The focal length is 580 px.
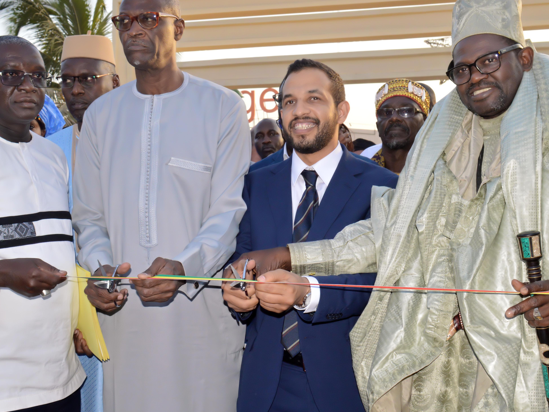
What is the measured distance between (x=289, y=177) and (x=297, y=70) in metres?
0.62

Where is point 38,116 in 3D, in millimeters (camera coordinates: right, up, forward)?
(-1958, 744, 4877)

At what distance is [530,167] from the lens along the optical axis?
2.25m

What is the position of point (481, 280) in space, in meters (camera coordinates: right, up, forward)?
(0.85, -0.30, 2.33)

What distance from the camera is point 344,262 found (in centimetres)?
273

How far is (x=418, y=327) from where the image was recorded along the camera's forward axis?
249cm

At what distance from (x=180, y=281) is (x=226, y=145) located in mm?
794

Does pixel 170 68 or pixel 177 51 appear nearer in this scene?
pixel 170 68

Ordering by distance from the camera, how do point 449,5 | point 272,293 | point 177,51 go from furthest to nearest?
point 177,51 → point 449,5 → point 272,293

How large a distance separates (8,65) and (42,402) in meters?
1.66

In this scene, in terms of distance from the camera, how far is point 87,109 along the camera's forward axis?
3.38 metres

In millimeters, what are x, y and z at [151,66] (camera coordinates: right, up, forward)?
(-677, 769, 3212)

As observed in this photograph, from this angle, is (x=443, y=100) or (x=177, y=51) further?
(x=177, y=51)

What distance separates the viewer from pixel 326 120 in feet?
10.1

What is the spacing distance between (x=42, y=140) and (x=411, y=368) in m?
2.27

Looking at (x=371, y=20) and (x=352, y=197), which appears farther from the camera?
(x=371, y=20)

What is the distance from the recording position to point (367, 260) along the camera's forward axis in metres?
2.76

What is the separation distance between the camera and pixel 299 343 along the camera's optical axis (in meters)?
2.73

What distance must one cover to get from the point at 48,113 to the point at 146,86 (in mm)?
2253

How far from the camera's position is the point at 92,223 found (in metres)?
3.17

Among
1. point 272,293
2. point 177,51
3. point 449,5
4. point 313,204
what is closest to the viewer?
point 272,293

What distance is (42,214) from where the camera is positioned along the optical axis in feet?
9.58

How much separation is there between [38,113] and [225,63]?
1061 centimetres
